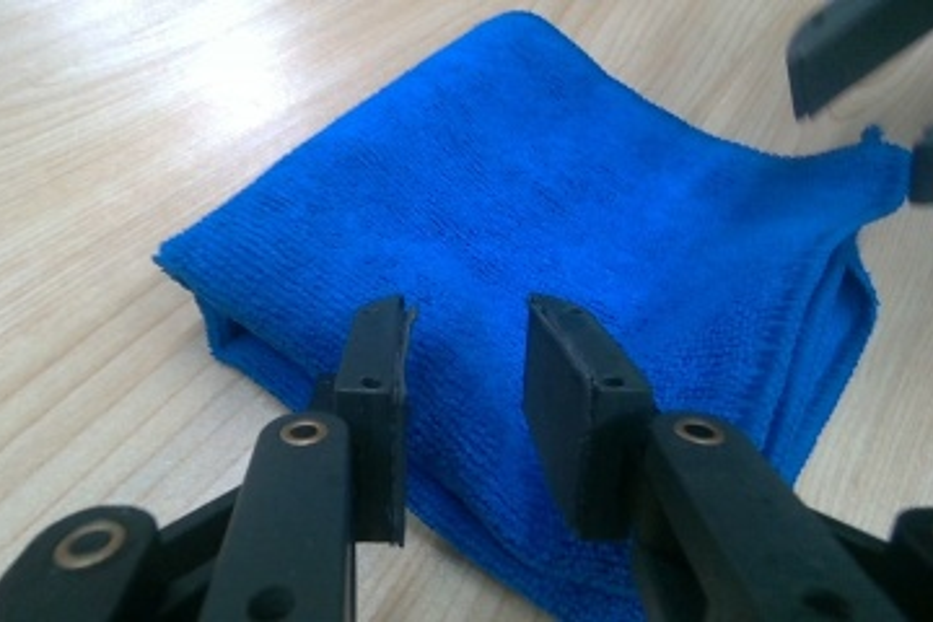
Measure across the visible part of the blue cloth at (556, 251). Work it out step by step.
Real size ≈ 14.2 cm
Opposite edges: (367, 101), (808, 450)
Size in the image = √((808 − 367)² + (450 − 101)²) = 562 px
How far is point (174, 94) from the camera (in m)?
0.200
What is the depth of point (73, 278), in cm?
15.7
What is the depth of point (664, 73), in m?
0.224
